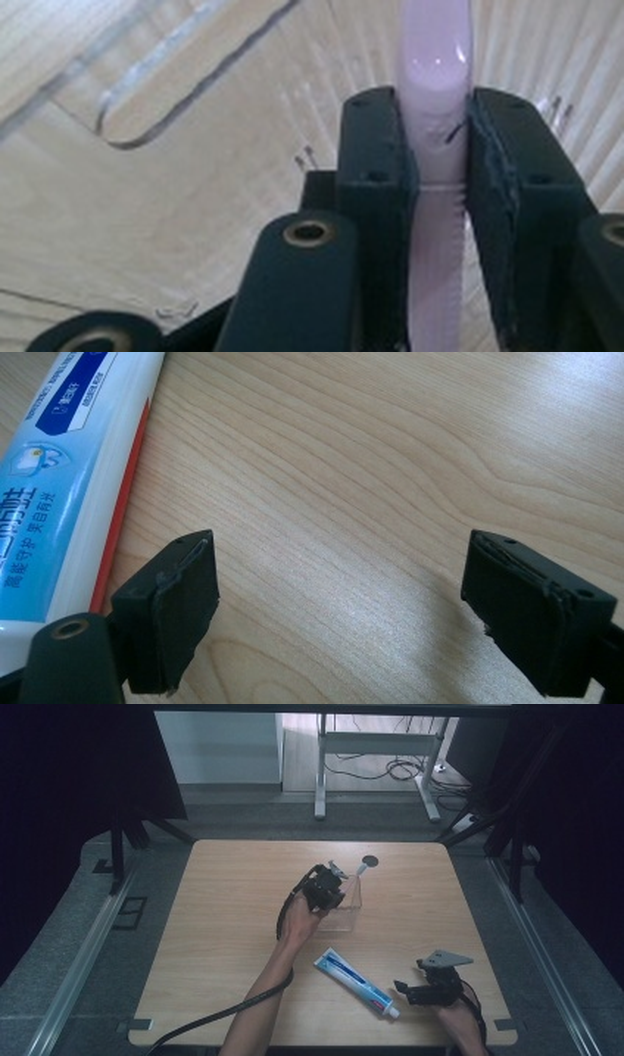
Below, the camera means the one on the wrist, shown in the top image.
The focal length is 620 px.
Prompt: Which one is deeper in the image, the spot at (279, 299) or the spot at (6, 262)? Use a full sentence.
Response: Measured from the camera, the farther of the spot at (6, 262) and the spot at (279, 299) is the spot at (6, 262).

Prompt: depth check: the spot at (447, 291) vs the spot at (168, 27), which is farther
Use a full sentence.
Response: From the camera's viewpoint, the farther of the spot at (447, 291) and the spot at (168, 27) is the spot at (168, 27).

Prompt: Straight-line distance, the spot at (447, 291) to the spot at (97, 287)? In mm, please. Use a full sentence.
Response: The distance of the spot at (447, 291) from the spot at (97, 287) is about 135 millimeters.

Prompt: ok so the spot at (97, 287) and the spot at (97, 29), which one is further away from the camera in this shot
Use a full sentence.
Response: Depth comparison of the spot at (97, 287) and the spot at (97, 29): the farther is the spot at (97, 29).

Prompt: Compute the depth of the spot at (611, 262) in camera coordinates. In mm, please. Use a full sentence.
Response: In this image, the depth of the spot at (611, 262) is roughly 68 millimeters.

